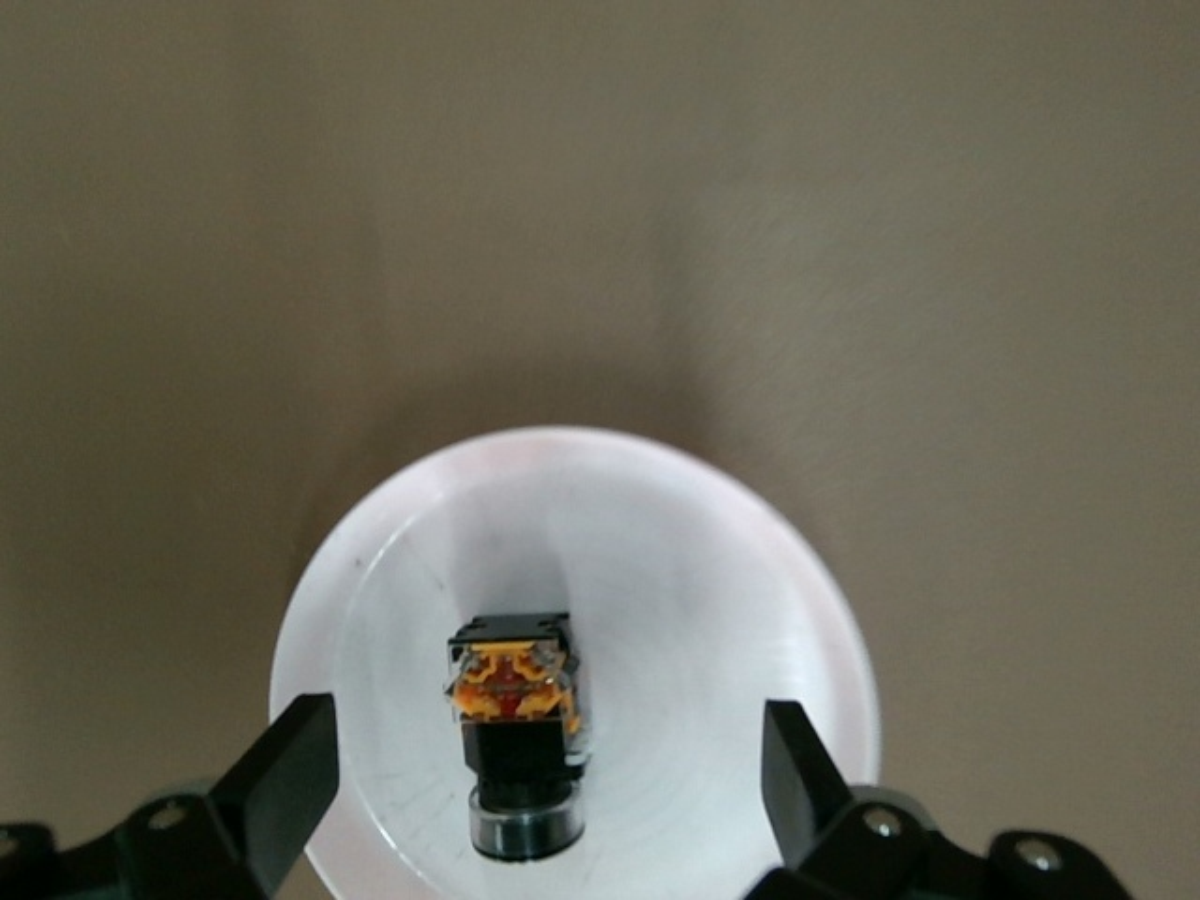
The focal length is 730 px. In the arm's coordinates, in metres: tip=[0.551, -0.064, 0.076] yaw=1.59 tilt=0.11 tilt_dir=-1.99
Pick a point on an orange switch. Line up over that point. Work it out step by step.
Orange switch: at (516, 722)
Going straight down, the gripper lands at: (591, 622)
Offset right in the image ≈ -0.019 m
Offset up in the image ≈ -0.022 m
Image right, in the arm's axes = (cos(yaw), sin(yaw)) = (cos(1.59), sin(1.59)) = (-0.019, 1.000)
Image up, in the arm's axes = (-sin(yaw), cos(yaw)) = (-1.000, -0.019)
Move = offset right × image right + offset up × image up = -0.019 × (-0.019, 1.000) + (-0.022) × (-1.000, -0.019) = (0.022, -0.019) m
Target = tip + move = (0.551, -0.064) + (0.022, -0.019) = (0.573, -0.083) m
Distance to move = √(0.022² + (-0.019)²) = 0.029 m
Lined up before moving (within 0.02 m)? 0.029 ≥ 0.02, so no
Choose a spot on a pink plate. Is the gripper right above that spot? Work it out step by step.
Pink plate: at (752, 563)
Going straight down, the gripper lands at: (591, 622)
Offset right in the image ≈ 0.051 m
Offset up in the image ≈ 0.021 m
Image right, in the arm's axes = (cos(yaw), sin(yaw)) = (cos(1.59), sin(1.59)) = (-0.019, 1.000)
Image up, in the arm's axes = (-sin(yaw), cos(yaw)) = (-1.000, -0.019)
Move = offset right × image right + offset up × image up = 0.051 × (-0.019, 1.000) + 0.021 × (-1.000, -0.019) = (-0.022, 0.051) m
Target = tip + move = (0.551, -0.064) + (-0.022, 0.051) = (0.529, -0.013) m
Distance to move = √((-0.022)² + 0.051²) = 0.056 m
Lined up (within 0.02 m)? 0.056 ≥ 0.02, so no
